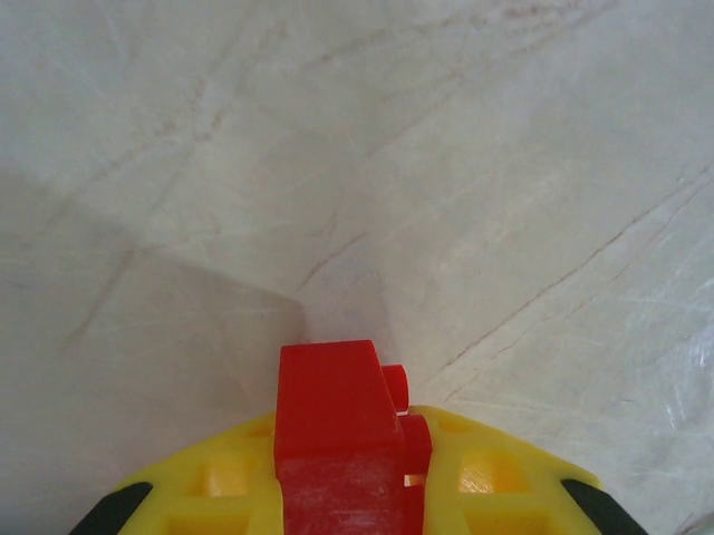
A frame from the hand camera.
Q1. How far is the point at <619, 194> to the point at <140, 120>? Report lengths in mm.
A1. Approximately 99 mm

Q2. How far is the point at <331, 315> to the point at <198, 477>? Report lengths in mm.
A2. Approximately 43 mm

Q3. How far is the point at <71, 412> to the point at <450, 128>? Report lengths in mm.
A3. Approximately 104 mm

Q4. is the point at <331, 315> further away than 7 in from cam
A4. No

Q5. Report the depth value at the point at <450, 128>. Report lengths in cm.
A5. Approximately 8.6 cm

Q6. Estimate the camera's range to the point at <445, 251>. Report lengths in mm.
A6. Approximately 94 mm

